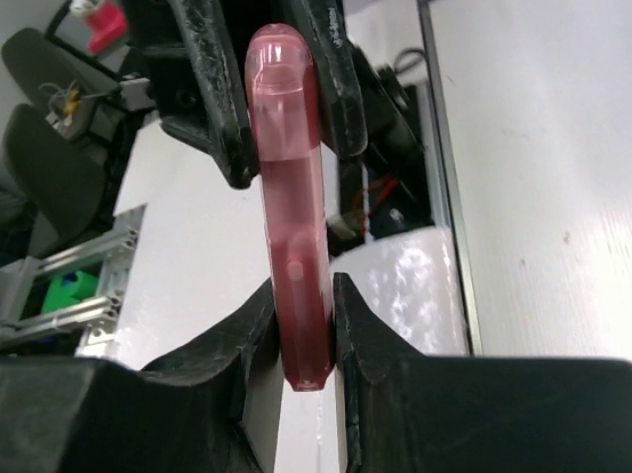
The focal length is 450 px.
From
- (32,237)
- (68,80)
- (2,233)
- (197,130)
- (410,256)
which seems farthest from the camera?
(2,233)

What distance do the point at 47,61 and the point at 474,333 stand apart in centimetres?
283.8

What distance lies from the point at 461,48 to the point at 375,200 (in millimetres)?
224

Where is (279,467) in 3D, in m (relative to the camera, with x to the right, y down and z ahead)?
(-0.035, 0.220, 0.432)

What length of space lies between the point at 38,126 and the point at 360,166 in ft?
5.406

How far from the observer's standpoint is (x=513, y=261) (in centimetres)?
39.0

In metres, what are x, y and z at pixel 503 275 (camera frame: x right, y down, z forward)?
(0.165, 0.034, 0.390)

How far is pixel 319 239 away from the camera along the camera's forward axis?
10.4 centimetres

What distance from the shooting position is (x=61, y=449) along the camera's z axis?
0.103ft

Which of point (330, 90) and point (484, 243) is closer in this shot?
point (330, 90)

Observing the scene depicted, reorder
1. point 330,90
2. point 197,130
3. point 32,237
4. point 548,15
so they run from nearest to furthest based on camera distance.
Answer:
point 330,90
point 197,130
point 548,15
point 32,237

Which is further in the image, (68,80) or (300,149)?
(68,80)

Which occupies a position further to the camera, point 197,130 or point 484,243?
point 484,243

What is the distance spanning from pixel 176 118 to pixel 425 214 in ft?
1.132

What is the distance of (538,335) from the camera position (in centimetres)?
35.4

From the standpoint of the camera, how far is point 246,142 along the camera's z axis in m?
0.094

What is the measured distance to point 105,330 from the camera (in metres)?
0.685

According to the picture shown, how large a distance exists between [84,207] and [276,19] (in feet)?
6.439

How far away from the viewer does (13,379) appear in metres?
0.034

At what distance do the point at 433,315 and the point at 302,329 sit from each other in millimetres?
319

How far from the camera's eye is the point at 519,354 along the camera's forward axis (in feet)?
1.167

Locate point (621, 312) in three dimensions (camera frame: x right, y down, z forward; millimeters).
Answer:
(228, 57, 328)

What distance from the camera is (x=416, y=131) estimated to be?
0.508 metres
